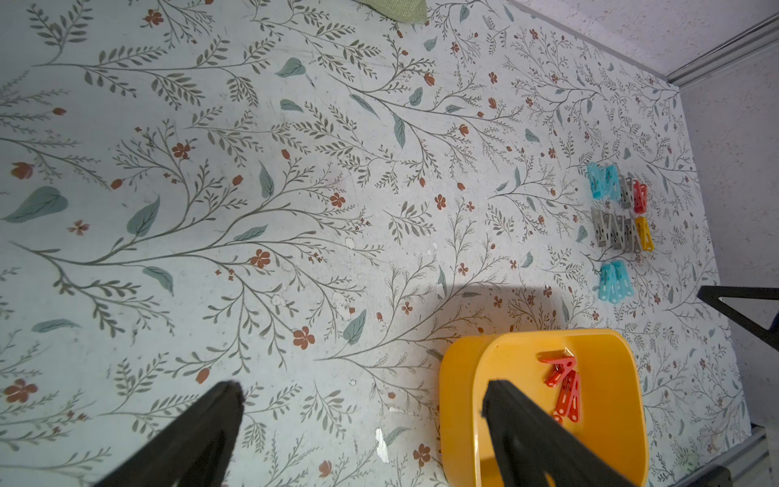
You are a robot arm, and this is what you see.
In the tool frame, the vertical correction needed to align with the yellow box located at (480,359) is 0.106 m down.
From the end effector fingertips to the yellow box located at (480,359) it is 0.178 m.
